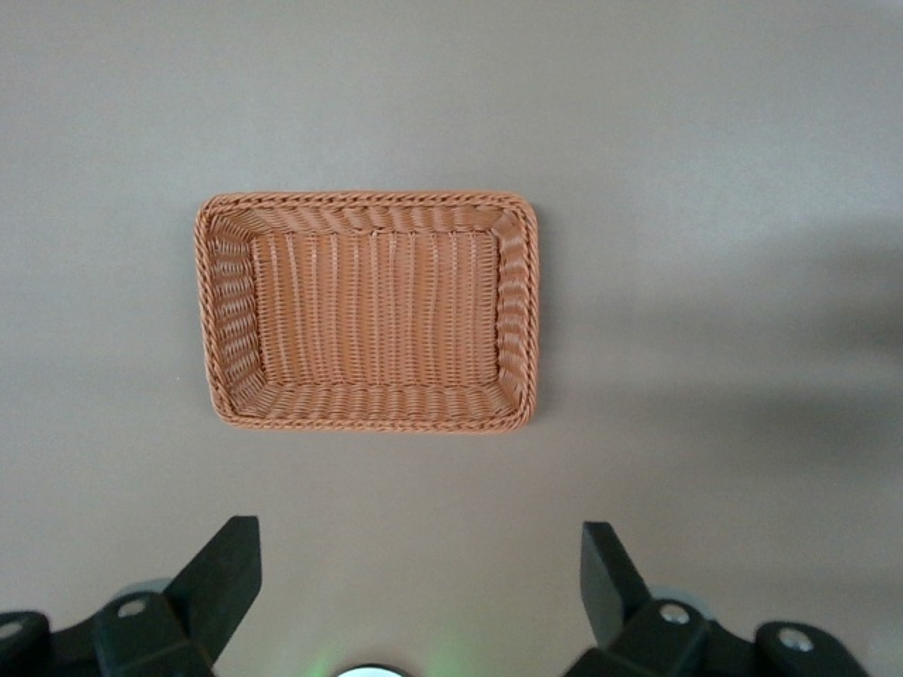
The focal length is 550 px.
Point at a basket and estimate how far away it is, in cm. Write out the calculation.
Location: (361, 310)
Endpoints: (202, 312), (536, 312)
Size in pixels = 536 - 202 = 334 px
True size ≈ 34.4 cm
Depth = focal length * true size / size in pixels = 550 * 34.4 / 334 = 56.6 cm
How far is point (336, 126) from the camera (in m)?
0.58
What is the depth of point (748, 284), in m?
0.60
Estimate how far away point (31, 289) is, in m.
0.62
